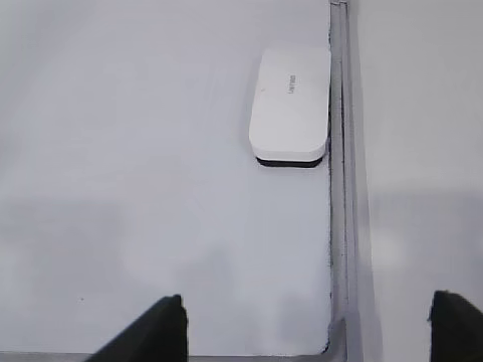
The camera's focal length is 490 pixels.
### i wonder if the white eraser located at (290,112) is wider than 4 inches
Nope.

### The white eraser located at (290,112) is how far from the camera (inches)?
15.5

